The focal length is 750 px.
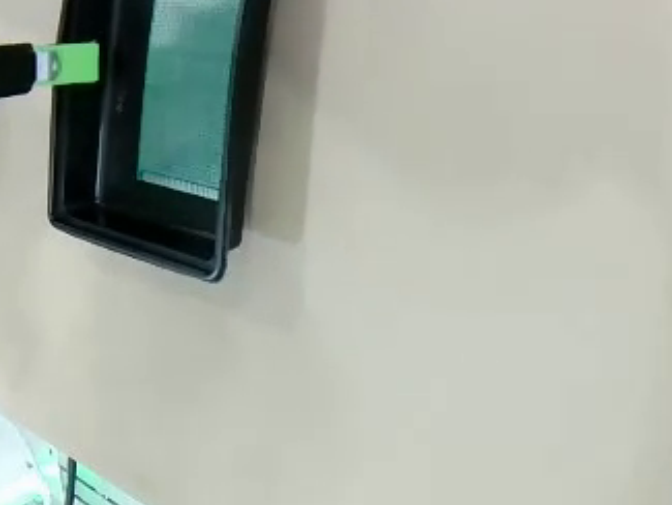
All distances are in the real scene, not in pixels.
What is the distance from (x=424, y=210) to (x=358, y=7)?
0.10 metres

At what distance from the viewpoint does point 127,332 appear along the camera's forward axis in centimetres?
46.9

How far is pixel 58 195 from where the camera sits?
423mm

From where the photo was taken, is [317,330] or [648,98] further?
[317,330]

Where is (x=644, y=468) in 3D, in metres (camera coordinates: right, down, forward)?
(0.126, 0.085, 0.274)

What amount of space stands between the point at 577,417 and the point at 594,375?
2.0 cm

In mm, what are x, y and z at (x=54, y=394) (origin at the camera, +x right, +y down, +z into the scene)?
(-222, 106, 545)

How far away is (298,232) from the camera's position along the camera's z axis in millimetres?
367

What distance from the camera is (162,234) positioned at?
1.334ft

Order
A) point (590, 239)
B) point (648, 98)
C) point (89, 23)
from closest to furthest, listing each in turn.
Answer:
1. point (648, 98)
2. point (590, 239)
3. point (89, 23)

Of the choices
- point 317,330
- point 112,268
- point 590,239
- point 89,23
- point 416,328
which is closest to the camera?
point 590,239

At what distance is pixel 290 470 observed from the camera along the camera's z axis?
0.40 metres

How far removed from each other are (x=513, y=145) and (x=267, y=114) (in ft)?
0.43

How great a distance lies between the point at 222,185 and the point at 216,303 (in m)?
0.09

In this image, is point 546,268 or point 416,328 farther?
point 416,328

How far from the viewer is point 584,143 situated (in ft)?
0.90

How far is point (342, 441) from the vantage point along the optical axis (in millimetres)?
371

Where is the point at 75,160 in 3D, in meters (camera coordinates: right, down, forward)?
(-0.155, -0.058, 0.423)

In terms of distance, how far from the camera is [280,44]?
0.36 metres

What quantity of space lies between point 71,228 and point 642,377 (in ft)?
1.05

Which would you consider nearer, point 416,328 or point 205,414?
point 416,328

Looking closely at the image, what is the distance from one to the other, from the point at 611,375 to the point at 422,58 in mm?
153

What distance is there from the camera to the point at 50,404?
0.55 m
